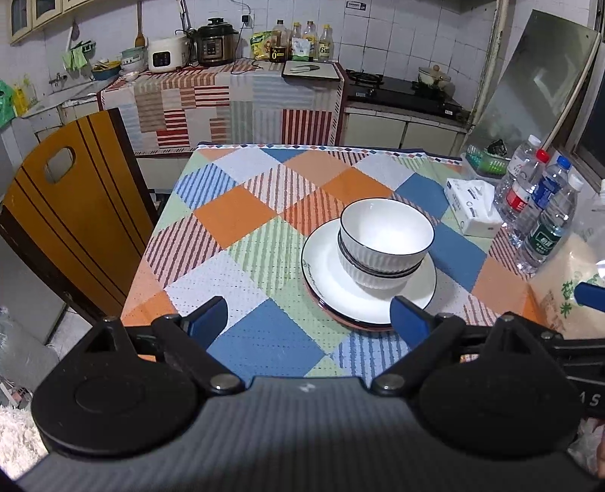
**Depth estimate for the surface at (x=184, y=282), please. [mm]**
412 millimeters

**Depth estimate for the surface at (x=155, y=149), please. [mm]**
1428 millimeters

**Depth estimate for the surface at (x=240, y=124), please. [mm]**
1374 millimeters

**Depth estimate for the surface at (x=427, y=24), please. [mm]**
1291 millimeters

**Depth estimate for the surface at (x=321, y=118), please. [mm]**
1370 millimeters

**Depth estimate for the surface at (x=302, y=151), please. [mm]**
700 millimeters

